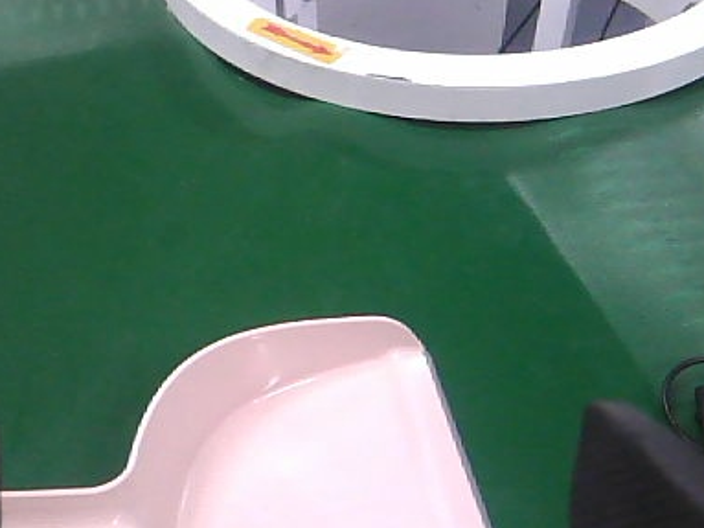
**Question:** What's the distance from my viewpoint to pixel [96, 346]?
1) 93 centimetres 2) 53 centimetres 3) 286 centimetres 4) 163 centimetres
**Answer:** 2)

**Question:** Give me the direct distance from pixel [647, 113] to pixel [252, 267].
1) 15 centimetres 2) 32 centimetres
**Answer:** 2)

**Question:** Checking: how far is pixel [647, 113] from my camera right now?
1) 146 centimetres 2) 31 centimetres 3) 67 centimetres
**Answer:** 3)

